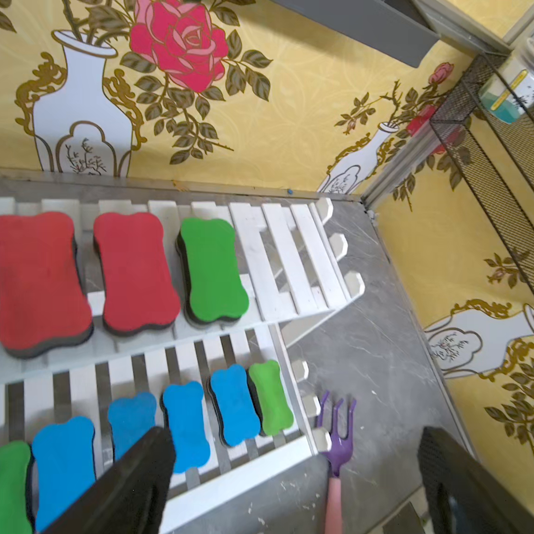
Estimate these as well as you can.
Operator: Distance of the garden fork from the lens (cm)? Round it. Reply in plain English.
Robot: The garden fork sits 50cm from the camera.
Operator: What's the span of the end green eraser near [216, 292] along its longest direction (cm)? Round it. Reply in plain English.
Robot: Judging from the image, the end green eraser near [216, 292] is about 7cm long.
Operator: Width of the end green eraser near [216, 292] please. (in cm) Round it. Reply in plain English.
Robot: The end green eraser near [216, 292] is approximately 4cm in width.
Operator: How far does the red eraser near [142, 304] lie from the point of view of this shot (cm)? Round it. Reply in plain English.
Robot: The depth of the red eraser near [142, 304] is 17cm.
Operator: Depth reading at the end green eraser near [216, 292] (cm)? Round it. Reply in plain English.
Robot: The camera sees the end green eraser near [216, 292] at a depth of 20cm.
